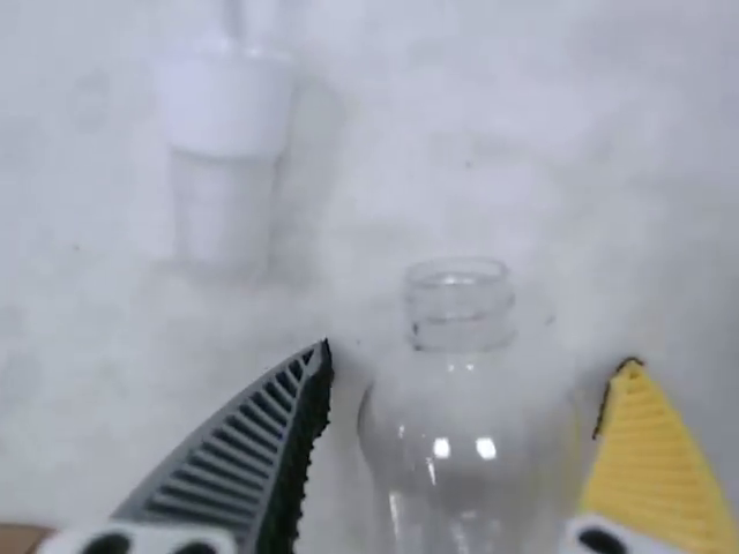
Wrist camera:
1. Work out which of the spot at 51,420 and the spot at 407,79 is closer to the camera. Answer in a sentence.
That would be the spot at 407,79.
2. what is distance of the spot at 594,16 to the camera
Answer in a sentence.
The camera is 3.8 inches from the spot at 594,16.
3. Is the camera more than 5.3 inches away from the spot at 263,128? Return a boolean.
False
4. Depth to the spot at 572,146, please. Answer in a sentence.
The depth is 4.1 inches.
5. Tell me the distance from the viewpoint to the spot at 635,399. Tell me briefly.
About 4.1 inches from the camera.
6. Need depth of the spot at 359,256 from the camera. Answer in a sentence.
The camera is 4.6 inches from the spot at 359,256.
